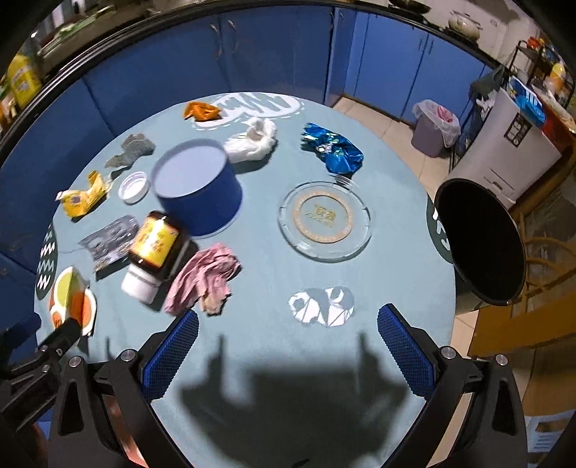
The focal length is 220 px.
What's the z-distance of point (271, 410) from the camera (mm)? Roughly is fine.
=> 130mm
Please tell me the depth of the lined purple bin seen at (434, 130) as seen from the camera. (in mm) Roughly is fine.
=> 946mm
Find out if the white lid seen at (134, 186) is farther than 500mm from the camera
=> no
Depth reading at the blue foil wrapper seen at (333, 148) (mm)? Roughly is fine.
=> 220mm
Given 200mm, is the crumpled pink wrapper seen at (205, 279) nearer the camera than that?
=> yes
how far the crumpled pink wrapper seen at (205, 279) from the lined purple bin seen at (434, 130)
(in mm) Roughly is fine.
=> 1388mm
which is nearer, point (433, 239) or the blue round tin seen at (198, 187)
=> the blue round tin seen at (198, 187)
